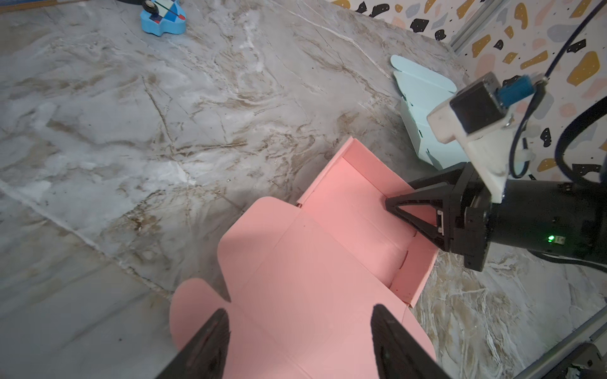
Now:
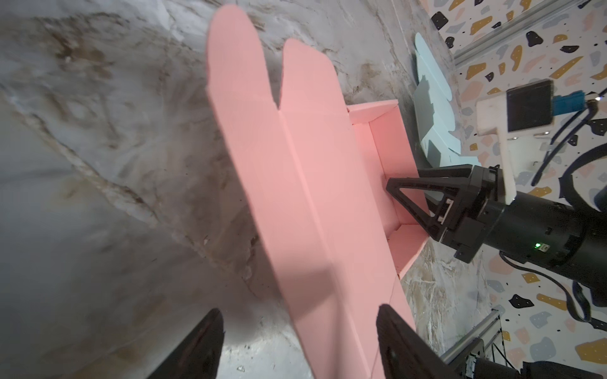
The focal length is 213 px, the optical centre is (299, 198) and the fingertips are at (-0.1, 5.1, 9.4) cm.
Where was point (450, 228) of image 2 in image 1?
[452, 238]
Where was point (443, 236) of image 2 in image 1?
[449, 246]
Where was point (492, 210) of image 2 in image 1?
[474, 217]
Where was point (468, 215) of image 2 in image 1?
[458, 224]
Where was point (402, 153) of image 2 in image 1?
[387, 176]
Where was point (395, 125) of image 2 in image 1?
[367, 157]
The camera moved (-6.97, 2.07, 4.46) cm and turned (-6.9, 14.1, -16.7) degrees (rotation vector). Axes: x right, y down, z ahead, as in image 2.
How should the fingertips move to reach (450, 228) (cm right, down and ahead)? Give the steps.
In image 1: (452, 238)
Lens distortion: small
Without the rotation = (452, 238) rotated by (6.9, -14.1, 16.7) degrees = (370, 238)
Disparity in x = 370 - 450 = -80 px
Pixels from centre = 370 - 299 = 71 px
Depth = (focal length * move right - pixels from centre * move ahead) / disparity = (213 * (-6.97) - 71 * 4.46) / (-80) = (-1484.61 - 316.66) / (-80) = -1801.27 / (-80) = 22.5 cm
Right of the camera ≈ 16.0 cm
Down from the camera ≈ 2.9 cm
From the fingertips = (right, down, depth) - fingertips = (16.0, 2.9, 22.5) - (-0.1, 5.1, 9.4) = (16.1, -2.2, 13.1) cm
Between the fingers? no
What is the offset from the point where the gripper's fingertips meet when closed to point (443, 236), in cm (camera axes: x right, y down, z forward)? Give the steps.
In image 1: (449, 246)
Lens distortion: small
Without the rotation = (449, 246) rotated by (6.9, -14.1, 16.7) degrees = (366, 244)
Disparity in x = 366 - 443 = -77 px
Pixels from centre = 366 - 299 = 67 px
Depth = (focal length * move right - pixels from centre * move ahead) / disparity = (213 * (-6.97) - 67 * 4.46) / (-77) = (-1484.61 - 298.82) / (-77) = -1783.43 / (-77) = 23.2 cm
Right of the camera ≈ 15.6 cm
Down from the camera ≈ 3.8 cm
From the fingertips = (right, down, depth) - fingertips = (15.6, 3.8, 23.2) - (-0.1, 5.1, 9.4) = (15.7, -1.3, 13.8) cm
Between the fingers? no
